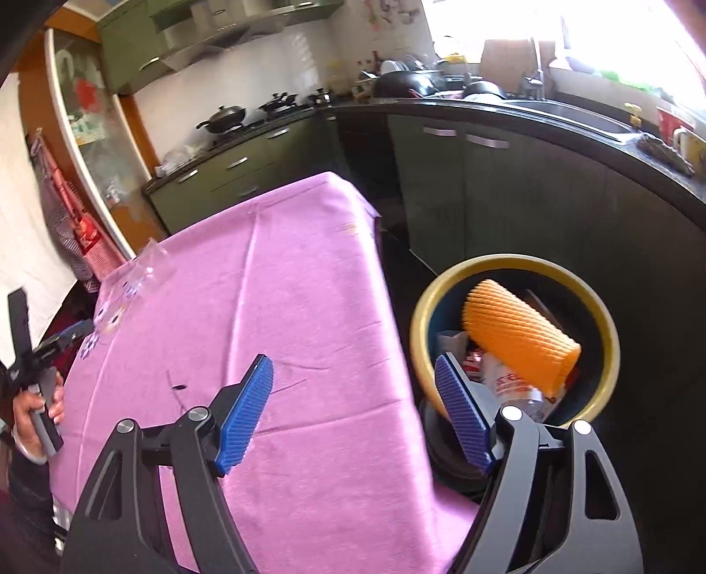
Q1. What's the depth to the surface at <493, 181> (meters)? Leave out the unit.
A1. 0.563

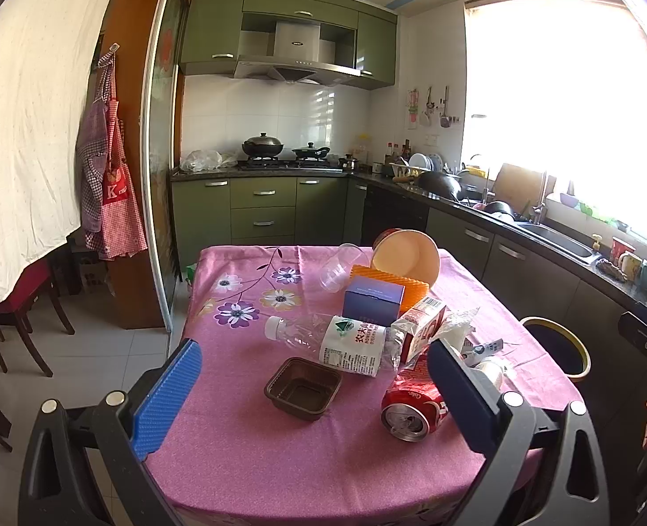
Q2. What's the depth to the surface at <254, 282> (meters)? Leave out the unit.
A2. 0.513

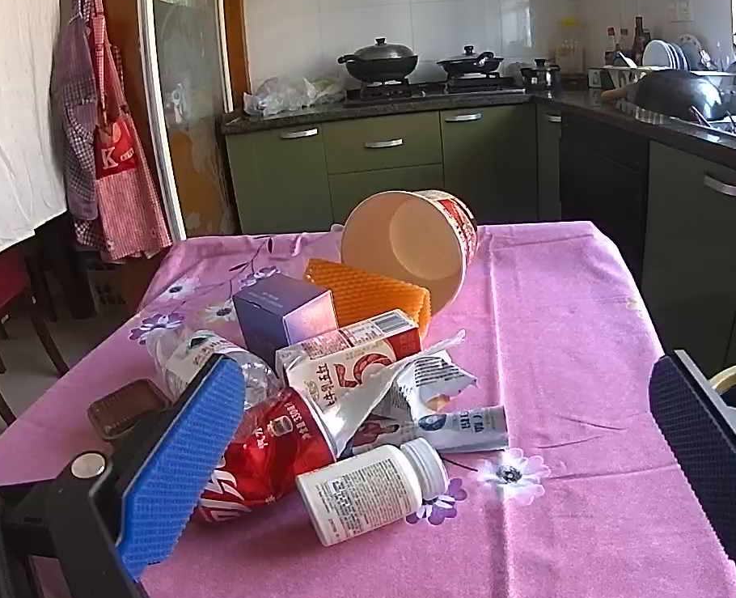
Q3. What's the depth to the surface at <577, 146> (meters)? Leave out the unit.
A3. 1.472

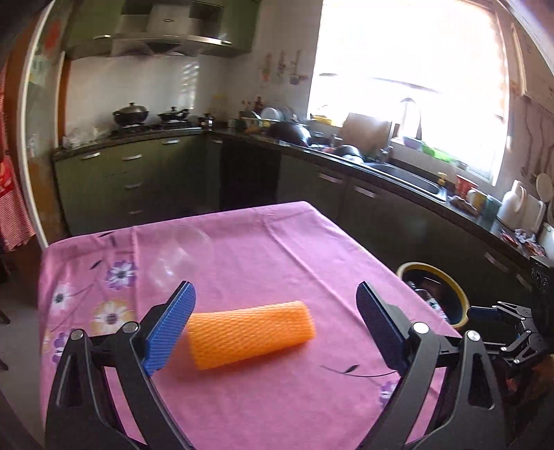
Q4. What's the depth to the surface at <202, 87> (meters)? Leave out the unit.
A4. 1.795

